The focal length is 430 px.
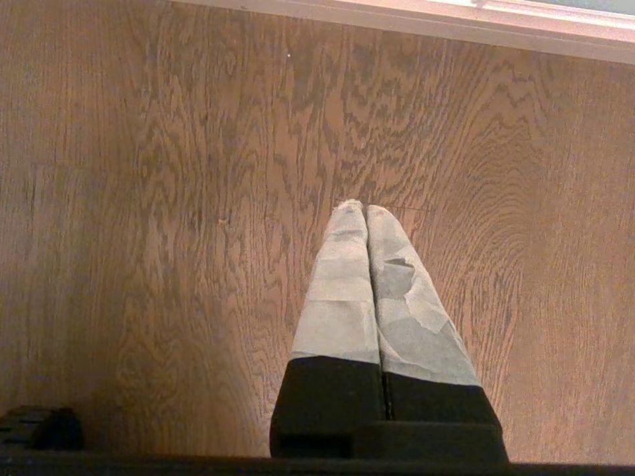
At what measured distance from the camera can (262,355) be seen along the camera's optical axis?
60.2 centimetres

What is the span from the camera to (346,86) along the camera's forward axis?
22.44 inches

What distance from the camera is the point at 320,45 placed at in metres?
0.565

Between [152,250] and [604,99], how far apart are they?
2.158ft

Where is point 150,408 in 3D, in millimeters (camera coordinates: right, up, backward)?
(-239, -244, -607)

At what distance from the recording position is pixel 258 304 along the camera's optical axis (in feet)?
1.955

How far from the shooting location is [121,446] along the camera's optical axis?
601 mm

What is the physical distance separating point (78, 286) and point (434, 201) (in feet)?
1.670

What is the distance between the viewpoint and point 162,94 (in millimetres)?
570

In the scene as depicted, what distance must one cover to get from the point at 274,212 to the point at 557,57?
0.439 metres

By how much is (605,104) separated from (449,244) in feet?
0.950

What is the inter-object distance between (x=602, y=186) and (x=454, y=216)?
0.215 m

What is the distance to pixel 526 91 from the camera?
57.2 cm

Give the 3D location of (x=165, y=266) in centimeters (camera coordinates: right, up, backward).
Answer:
(-21.0, -4.0, -59.0)

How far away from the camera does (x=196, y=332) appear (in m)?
0.598

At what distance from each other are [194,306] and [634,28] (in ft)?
2.124

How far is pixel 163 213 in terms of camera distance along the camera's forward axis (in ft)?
1.916

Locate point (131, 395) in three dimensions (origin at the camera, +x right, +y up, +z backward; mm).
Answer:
(-266, -226, -605)
